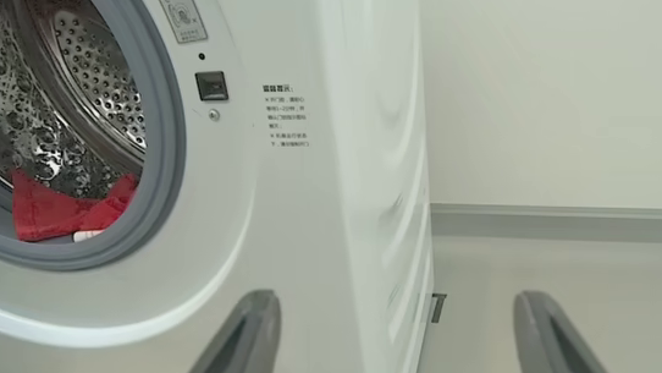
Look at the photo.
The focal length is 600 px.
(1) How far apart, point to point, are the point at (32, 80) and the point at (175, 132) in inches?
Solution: ~11.1 inches
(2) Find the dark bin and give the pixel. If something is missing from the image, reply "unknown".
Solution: unknown
